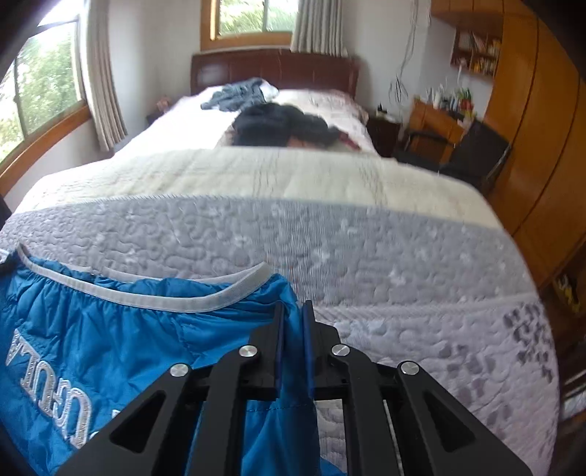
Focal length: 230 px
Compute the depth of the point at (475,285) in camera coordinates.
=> That's 8.5 inches.
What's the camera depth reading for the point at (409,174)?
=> Depth: 14.7 inches.
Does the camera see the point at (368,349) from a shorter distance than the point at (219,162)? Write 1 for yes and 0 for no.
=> 1
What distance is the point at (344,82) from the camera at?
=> Looks like 70.3 inches.
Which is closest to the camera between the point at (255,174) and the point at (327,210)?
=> The point at (327,210) is closer to the camera.
